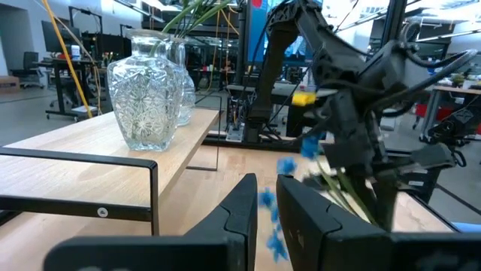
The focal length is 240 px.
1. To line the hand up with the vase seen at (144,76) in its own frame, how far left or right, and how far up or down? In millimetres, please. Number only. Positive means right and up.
(-109, 30)
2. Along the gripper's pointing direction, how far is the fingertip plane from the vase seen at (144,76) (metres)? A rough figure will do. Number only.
0.15
